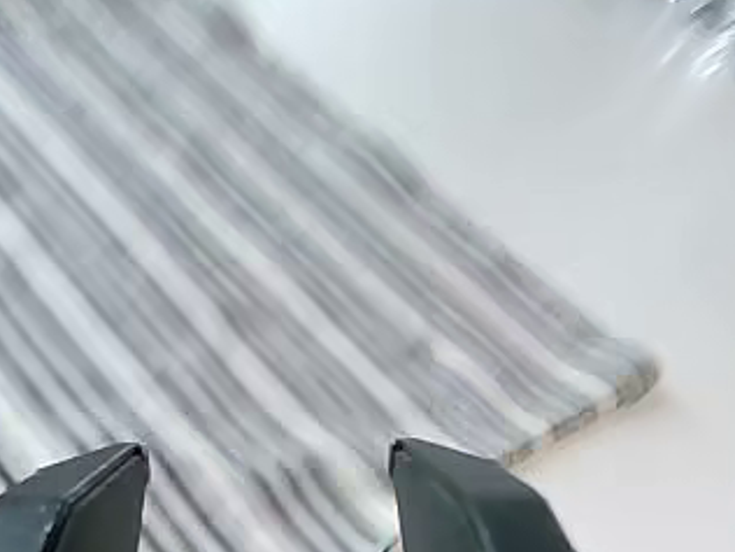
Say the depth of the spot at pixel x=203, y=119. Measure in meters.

0.326

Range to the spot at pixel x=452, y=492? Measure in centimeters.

7.5

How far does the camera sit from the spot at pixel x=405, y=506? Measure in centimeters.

9.3

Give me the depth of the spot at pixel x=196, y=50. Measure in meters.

0.367

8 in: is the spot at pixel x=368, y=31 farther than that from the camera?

yes

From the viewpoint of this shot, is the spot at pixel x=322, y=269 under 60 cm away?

yes

